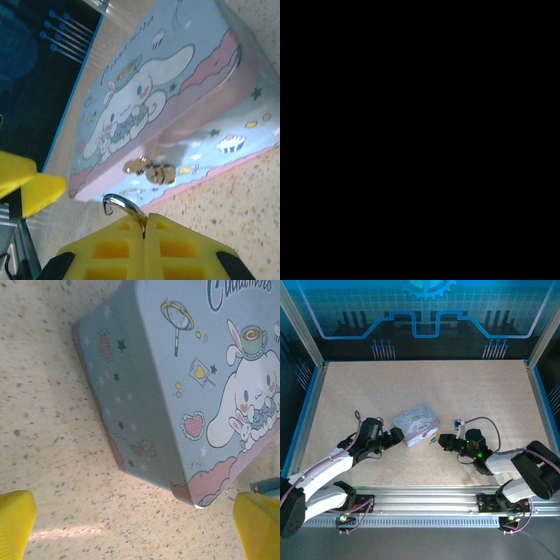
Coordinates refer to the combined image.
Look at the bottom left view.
Question: In the tool frame, what's the up/down move from the current aim to the tin at (189, 385)? Answer in cm.
Answer: 3.6 centimeters up relative to the gripper axis.

Question: fingertips to the tin at (189, 385), forward component along the tool axis only? Answer in cm.
Answer: 4.4 centimeters more.

Question: Check whether the padlock at (270, 485) sits less than 9.8 centimeters away from the jaw tips.
Answer: no

Question: how far is the tin at (189, 385) off the gripper centerline, left or right? Answer in cm.
Answer: I'd say 2.8 centimeters to the right.

